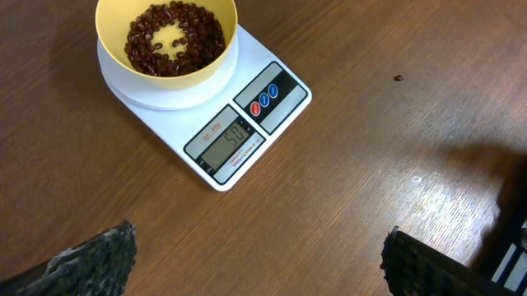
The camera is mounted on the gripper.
required lateral move for the scale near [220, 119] = left
the scale along-axis offset from fingertips (cm) = 19
the bowl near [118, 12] distance along gripper axis (cm) = 20
wrist cam up-down from the gripper axis to the bowl (cm) = 8 up
side shift to align with the bowl (cm) = 13 left
